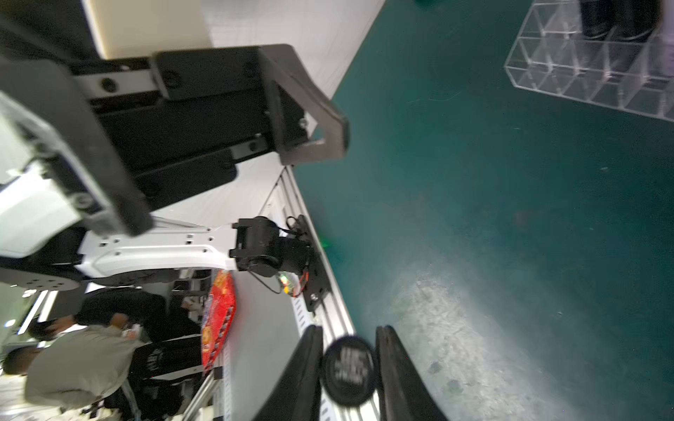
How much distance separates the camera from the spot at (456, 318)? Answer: approx. 26 cm
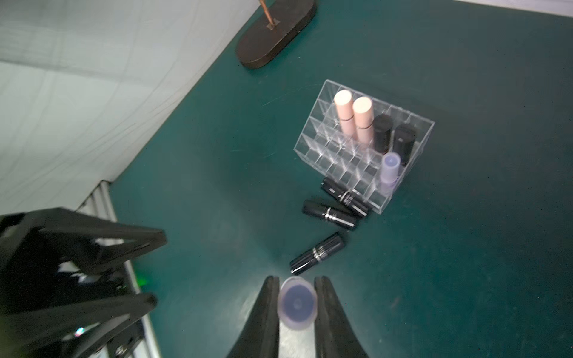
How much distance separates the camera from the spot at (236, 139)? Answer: approx. 42 cm
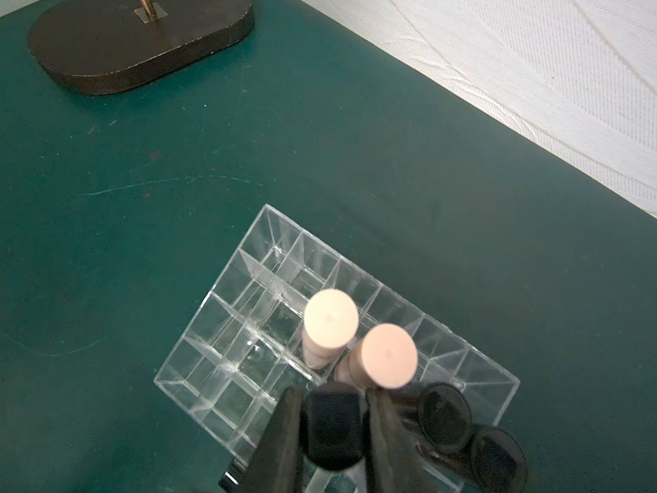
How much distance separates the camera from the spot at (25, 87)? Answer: approx. 27 cm
